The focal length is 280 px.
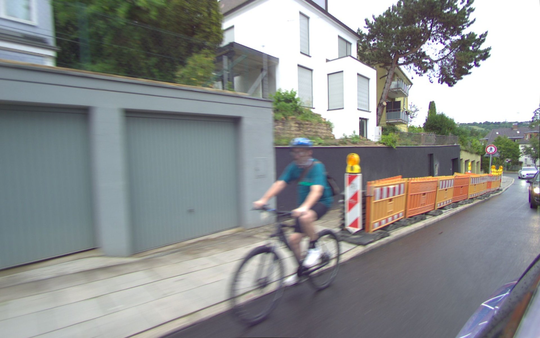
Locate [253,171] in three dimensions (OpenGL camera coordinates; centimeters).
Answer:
(-30, -13, -648)

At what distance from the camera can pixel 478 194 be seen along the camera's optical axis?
1259 centimetres

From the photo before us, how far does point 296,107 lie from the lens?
12538 mm

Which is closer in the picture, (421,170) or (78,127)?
(78,127)

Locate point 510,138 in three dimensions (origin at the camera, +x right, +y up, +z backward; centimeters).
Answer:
(5940, 643, -6783)

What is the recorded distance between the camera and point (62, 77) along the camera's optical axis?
404cm

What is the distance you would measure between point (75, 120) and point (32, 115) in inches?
20.6

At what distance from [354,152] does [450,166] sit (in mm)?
11964

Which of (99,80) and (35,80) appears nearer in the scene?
(35,80)

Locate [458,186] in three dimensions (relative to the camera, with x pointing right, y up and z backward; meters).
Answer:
(7.18, -0.76, -10.43)

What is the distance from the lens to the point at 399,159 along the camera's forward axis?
11.8 metres

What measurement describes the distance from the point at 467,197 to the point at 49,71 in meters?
13.7

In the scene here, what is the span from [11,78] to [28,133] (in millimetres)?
731

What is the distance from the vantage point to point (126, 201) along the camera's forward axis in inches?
192

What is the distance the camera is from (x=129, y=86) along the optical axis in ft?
15.3

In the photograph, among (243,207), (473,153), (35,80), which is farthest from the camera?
(473,153)

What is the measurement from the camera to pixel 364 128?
71.0 ft

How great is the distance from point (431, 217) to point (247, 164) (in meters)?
5.51

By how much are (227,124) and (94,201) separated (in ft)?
9.72

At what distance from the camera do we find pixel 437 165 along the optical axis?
15613 mm

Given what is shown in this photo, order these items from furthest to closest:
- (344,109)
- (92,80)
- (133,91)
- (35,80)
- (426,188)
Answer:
(344,109) > (426,188) > (133,91) > (92,80) > (35,80)

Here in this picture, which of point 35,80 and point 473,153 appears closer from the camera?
point 35,80

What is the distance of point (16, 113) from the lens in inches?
153
